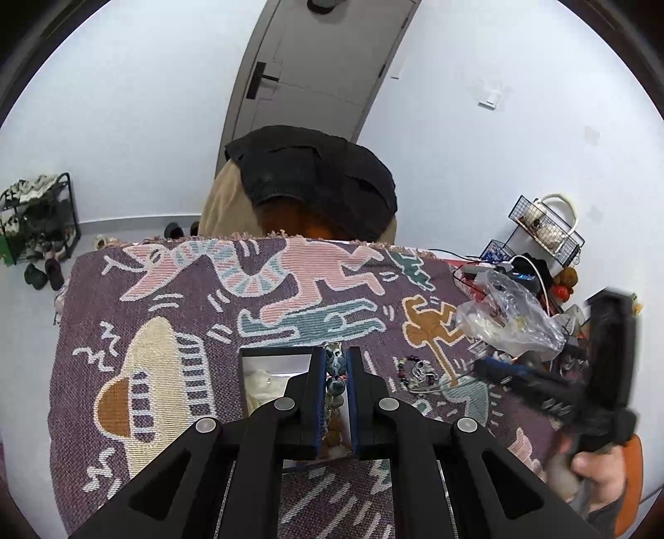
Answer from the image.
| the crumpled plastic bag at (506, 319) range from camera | 0.444m. |
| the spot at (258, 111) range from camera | 1.178m. |
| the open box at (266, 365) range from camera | 0.251m. |
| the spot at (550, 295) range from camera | 0.603m. |
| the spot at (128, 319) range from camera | 0.241m. |
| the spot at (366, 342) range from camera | 0.359m. |
